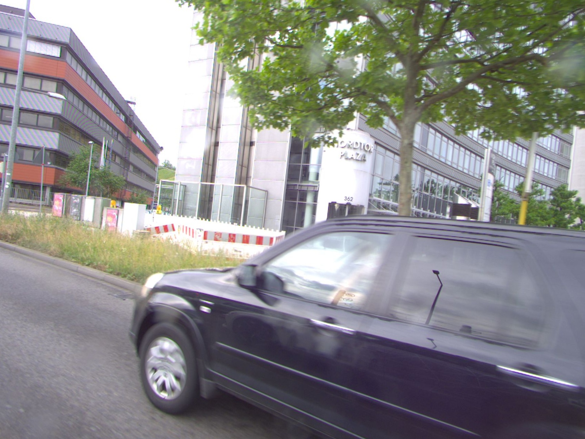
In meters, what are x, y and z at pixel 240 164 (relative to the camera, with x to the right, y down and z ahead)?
(-3.46, -3.57, 24.45)

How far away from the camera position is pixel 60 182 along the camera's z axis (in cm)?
4271

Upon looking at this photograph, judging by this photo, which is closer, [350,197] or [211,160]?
[350,197]

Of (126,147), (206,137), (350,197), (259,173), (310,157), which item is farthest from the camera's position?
(126,147)

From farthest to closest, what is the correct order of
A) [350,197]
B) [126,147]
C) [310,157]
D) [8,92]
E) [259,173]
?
1. [126,147]
2. [8,92]
3. [310,157]
4. [259,173]
5. [350,197]

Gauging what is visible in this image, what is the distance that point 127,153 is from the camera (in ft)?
233

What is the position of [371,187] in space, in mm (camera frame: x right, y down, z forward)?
(5276, -2038, 24058)

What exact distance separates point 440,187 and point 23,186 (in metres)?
46.2

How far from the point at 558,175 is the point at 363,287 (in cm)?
6077

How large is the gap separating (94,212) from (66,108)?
38320 mm

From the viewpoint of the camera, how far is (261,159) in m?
23.3

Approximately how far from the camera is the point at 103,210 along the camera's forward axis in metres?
13.4

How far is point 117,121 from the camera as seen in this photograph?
6525 centimetres

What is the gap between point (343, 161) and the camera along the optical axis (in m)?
20.5

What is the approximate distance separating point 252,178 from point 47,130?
32697mm

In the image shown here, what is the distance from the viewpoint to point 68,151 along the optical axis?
45568mm

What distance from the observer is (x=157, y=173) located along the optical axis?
4989cm

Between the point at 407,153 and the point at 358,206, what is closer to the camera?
the point at 407,153

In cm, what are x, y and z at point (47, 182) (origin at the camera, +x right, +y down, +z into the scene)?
(-2818, -406, 4222)

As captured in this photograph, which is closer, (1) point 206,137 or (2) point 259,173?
(2) point 259,173

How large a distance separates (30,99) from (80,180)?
1052cm

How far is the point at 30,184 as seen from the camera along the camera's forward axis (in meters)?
42.1

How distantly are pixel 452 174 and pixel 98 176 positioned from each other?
38637 millimetres
